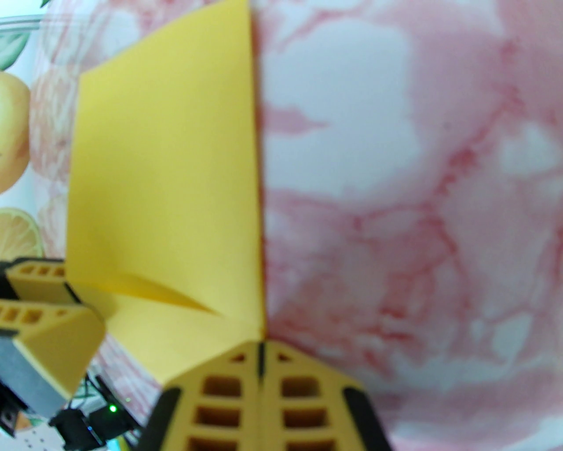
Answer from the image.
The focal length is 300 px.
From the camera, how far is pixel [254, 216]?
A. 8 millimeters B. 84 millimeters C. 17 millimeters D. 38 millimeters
B
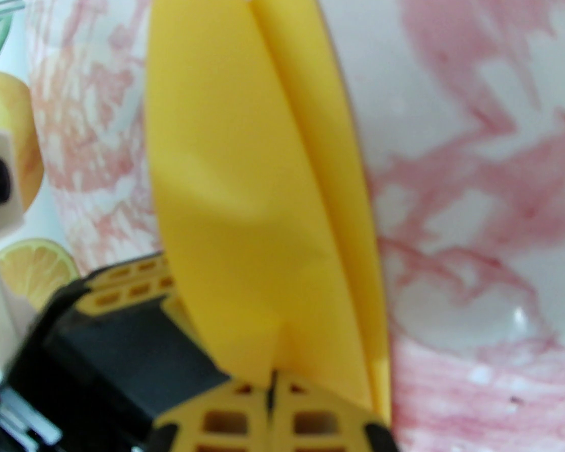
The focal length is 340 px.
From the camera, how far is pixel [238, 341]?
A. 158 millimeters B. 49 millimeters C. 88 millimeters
C
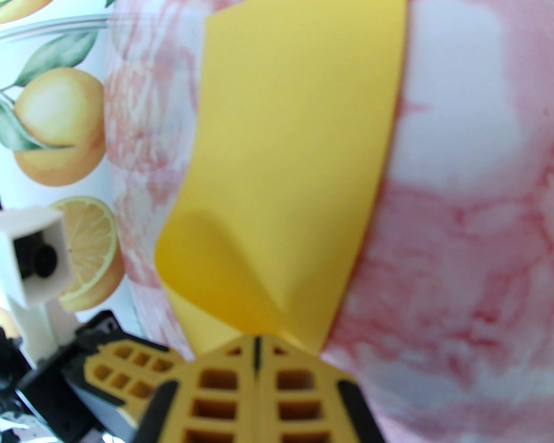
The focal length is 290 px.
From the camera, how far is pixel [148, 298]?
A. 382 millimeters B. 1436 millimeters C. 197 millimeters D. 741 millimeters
A
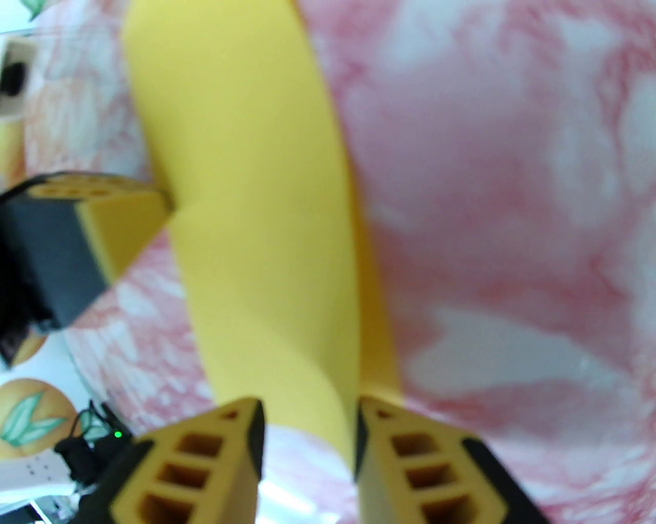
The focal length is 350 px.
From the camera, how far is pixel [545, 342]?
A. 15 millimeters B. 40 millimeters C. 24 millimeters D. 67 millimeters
D
